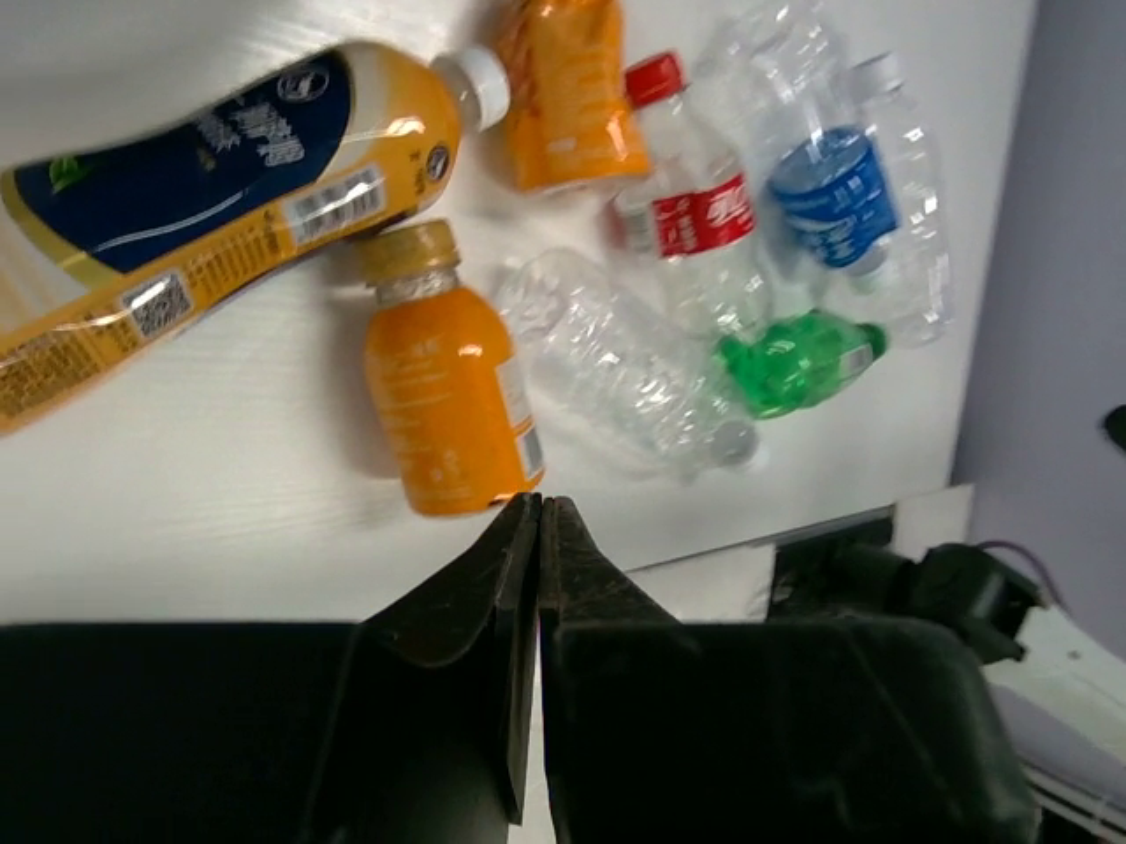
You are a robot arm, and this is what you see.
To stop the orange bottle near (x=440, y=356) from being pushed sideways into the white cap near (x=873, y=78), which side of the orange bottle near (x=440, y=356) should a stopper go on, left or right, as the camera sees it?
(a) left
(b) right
b
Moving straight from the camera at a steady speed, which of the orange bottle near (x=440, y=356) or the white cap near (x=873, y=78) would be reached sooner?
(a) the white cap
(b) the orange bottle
b
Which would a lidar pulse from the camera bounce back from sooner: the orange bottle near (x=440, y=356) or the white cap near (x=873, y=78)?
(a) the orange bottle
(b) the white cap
a
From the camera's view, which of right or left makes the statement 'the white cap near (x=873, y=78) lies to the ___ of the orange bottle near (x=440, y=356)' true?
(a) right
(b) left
a
